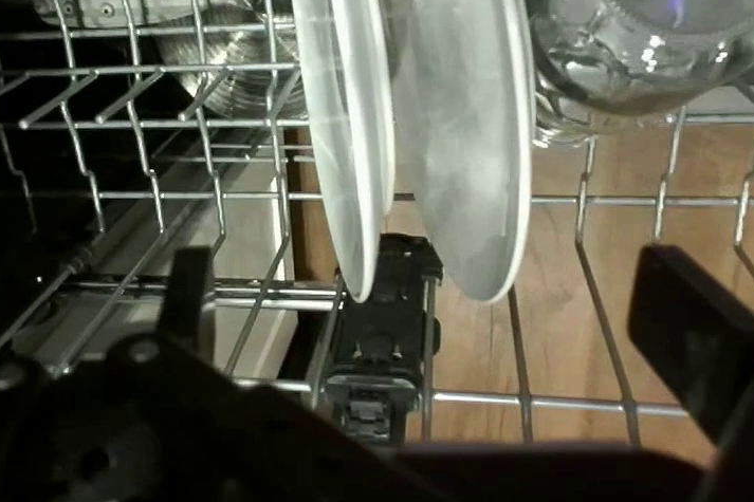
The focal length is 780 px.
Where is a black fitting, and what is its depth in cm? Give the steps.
Pixel: (382, 357)
Opposite edges: (330, 321), (435, 351)
Span in the image = √((435 - 330)² + (351 - 321)²) = 109 px
Real span ≈ 5.4 cm
Depth = focal length · real span / span in the image = 780 · 5.4 / 109 = 38.6 cm
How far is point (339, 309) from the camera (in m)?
0.395
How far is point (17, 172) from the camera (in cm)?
48.5
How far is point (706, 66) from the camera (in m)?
0.248
